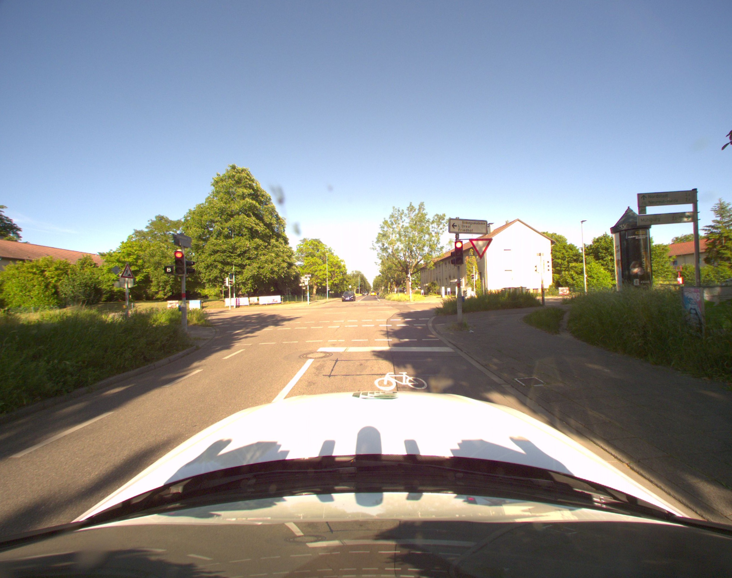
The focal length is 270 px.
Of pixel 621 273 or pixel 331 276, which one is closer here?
pixel 621 273

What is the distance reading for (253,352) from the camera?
7.00m

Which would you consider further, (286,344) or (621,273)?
(621,273)

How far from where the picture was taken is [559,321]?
367 inches

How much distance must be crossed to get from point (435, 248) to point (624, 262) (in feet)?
83.7

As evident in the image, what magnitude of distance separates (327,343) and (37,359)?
17.8 feet

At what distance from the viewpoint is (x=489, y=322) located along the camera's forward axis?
10078 mm

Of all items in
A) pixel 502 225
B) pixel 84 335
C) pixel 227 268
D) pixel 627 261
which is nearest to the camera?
pixel 84 335

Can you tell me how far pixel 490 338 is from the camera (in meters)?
7.65

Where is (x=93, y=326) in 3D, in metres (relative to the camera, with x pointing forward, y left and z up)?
(6.09, 6.16, -0.86)

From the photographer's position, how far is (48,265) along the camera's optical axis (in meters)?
31.6

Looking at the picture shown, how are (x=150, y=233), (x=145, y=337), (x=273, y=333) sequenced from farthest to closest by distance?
(x=150, y=233) → (x=273, y=333) → (x=145, y=337)

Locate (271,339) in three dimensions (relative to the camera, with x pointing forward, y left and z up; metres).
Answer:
(8.81, 3.20, -1.66)

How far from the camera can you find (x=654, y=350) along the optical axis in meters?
5.01

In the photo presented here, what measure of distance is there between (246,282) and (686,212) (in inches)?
1303

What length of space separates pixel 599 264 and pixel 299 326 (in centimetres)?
3726

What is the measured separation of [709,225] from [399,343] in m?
56.8

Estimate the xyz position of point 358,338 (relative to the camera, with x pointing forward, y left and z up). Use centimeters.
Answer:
(845, 38, -156)

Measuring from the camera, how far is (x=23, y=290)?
2955 centimetres

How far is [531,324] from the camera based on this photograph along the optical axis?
913 cm

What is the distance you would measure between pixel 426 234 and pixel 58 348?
33.2 metres

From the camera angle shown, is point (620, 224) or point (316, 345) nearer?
point (316, 345)

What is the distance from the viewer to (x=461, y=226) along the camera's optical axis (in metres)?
9.71
